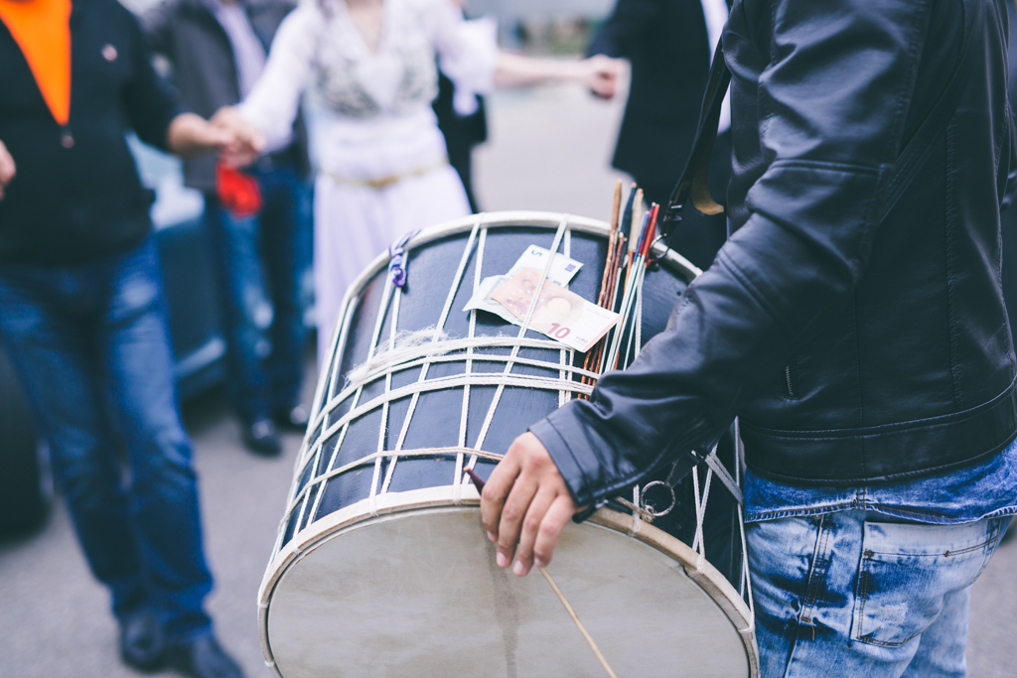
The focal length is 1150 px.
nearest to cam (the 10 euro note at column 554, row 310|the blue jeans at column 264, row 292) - the 10 euro note
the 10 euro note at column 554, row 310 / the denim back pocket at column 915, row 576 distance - 45.7 centimetres
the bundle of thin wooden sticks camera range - 127.4 centimetres
